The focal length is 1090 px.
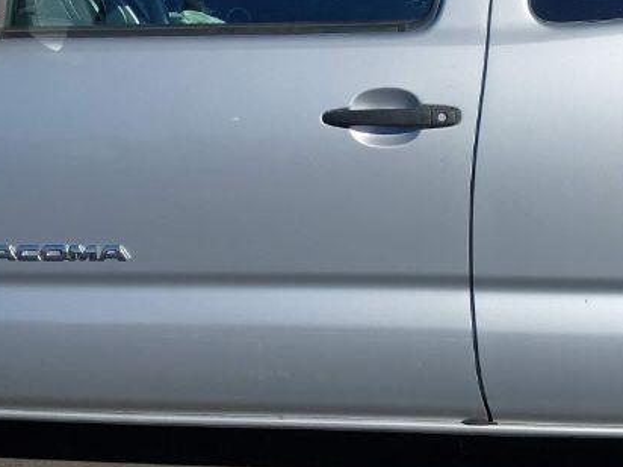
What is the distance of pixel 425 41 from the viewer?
235cm

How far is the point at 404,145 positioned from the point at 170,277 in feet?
2.06

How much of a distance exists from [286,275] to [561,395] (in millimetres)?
678

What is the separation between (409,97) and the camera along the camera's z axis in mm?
2334

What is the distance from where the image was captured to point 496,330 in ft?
7.99

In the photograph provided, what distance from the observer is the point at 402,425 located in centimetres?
262

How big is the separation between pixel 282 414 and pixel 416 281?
0.49 m

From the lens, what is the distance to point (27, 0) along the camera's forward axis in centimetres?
261

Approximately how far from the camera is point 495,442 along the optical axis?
347cm

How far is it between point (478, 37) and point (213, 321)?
34.6 inches

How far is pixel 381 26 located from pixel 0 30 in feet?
2.93

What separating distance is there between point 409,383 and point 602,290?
0.49 meters

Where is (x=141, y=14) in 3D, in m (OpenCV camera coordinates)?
(-0.43, -0.55, 2.73)

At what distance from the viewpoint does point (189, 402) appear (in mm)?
2655

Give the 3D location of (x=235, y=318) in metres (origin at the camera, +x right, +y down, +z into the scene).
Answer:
(-0.17, 0.19, 2.53)

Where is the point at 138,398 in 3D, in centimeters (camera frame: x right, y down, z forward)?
(-41, 39, 266)

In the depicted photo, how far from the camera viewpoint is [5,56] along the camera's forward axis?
2.52 metres

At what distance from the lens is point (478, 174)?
2.32 m
